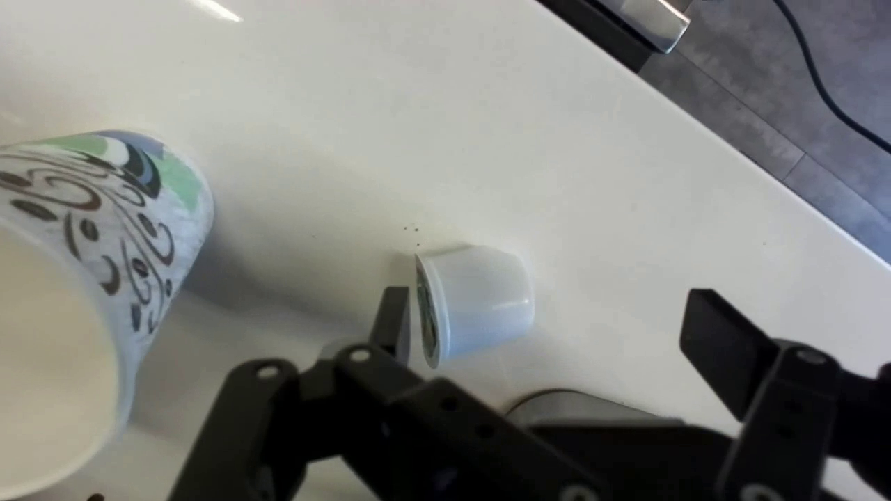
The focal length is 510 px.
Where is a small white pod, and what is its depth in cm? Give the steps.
Position in the image: (484, 302)
Opposite edges: (464, 246), (482, 348)
Apparent span = sqrt((482 - 464)^2 + (348 - 246)^2) = 104 px
Physical span: about 4.7 cm
Depth = focal length * physical span / apparent span = 510 * 4.7 / 104 = 23.0 cm
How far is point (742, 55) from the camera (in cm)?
106.7
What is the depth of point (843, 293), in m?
0.272
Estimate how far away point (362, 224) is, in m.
0.231
